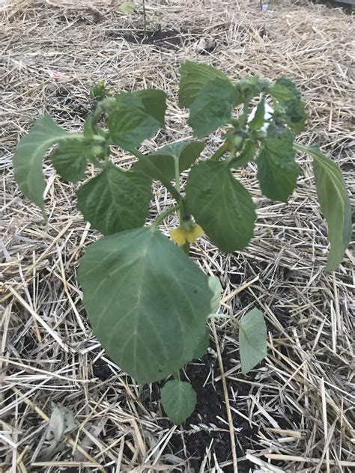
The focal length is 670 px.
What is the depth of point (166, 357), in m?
0.410
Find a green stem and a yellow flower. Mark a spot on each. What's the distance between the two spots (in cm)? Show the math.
Green stem: pixel (157, 174), depth ≈ 45.7 cm
Yellow flower: pixel (186, 234), depth ≈ 47.1 cm
Difference across the image ≈ 4.6 cm
Depth difference = 47.1 − 45.7 = 1.4 cm
Straight-line distance = √(difference across the image² + depth difference²) = √(4.6² + 1.4²) = 4.8 cm
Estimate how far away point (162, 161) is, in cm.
53.6
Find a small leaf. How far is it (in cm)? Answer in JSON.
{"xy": [144, 301], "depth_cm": 40.4}
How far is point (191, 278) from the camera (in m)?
0.411
